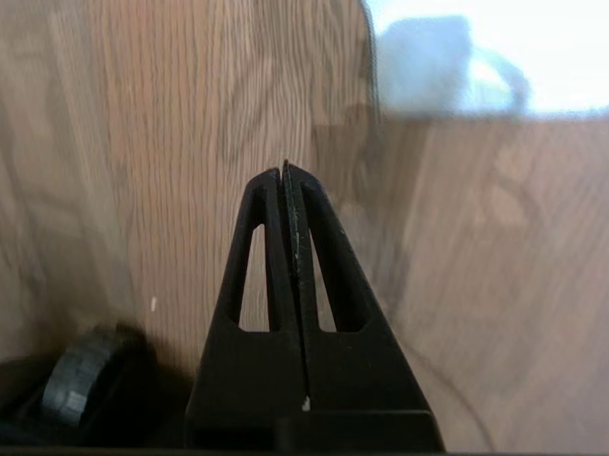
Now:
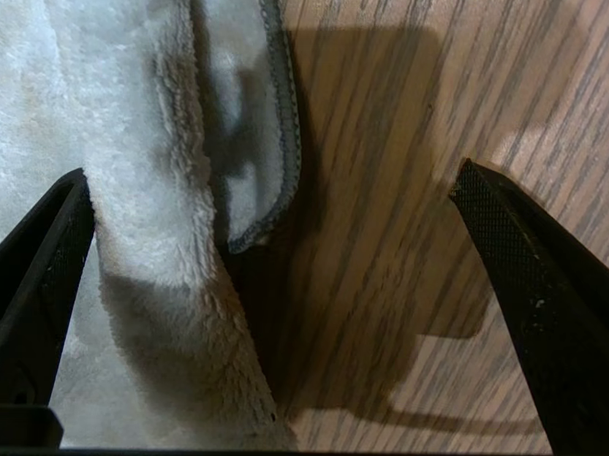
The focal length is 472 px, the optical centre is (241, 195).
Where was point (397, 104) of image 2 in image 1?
out of view
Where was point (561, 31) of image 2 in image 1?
out of view
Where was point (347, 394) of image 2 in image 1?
out of view
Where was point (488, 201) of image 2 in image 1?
on the gripper
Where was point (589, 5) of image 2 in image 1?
out of view
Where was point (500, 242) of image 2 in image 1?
on the gripper
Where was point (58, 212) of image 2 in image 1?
on the gripper
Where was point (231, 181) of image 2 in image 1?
out of view
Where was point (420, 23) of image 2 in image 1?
out of view
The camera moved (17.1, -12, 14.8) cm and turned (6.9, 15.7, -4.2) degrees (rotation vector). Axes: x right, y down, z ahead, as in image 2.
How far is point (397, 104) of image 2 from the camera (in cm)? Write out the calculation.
Match in image 1: out of view, so can't triangulate
Depth by eye ≈ 12.4 cm
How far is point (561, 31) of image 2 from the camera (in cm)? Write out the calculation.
Match in image 1: out of view, so can't triangulate
Depth by eye ≈ 11.1 cm
